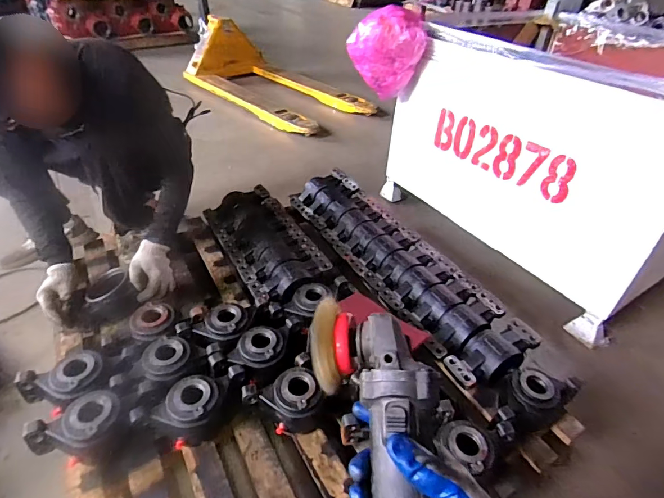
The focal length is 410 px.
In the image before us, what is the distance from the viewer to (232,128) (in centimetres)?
225.4

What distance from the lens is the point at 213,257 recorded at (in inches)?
52.51

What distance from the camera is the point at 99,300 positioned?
104.7 cm

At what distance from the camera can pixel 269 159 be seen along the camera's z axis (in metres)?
2.09

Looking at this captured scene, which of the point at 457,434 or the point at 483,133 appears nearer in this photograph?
the point at 457,434

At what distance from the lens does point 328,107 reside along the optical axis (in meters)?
2.78

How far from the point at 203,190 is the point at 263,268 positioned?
2.705ft

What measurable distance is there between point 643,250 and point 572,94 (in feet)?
1.47

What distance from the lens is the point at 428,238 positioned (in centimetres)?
183.8

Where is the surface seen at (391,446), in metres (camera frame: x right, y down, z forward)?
(0.050, 0.165, 0.351)

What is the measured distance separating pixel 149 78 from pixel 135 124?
0.12 meters

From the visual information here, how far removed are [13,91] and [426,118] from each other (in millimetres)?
1240

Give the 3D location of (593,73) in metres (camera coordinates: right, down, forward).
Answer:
(0.661, -0.444, 1.024)

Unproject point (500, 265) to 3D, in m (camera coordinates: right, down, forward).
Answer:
(0.626, 0.058, 1.536)

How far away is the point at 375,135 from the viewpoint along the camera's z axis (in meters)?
2.40

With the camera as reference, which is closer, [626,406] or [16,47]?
[16,47]

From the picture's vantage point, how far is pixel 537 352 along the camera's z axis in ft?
4.80

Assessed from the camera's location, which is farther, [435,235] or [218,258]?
[435,235]

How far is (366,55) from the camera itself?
4.618 feet

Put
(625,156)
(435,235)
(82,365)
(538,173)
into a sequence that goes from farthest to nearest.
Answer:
(435,235) → (538,173) → (625,156) → (82,365)

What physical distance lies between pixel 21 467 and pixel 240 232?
76.2 centimetres

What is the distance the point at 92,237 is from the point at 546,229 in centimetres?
144.0

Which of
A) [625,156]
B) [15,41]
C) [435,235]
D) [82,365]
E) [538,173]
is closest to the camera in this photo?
[15,41]
